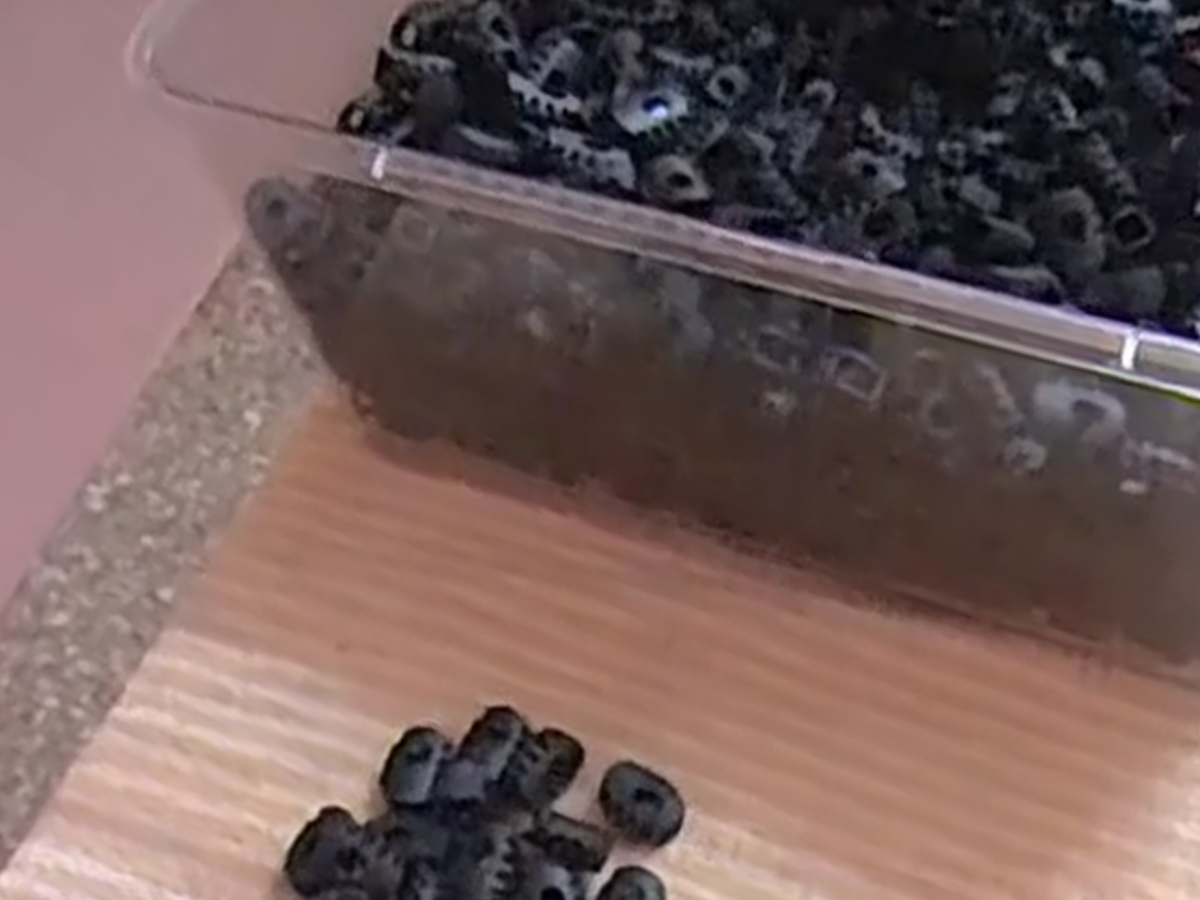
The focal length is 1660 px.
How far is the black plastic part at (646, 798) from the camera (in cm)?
41.1
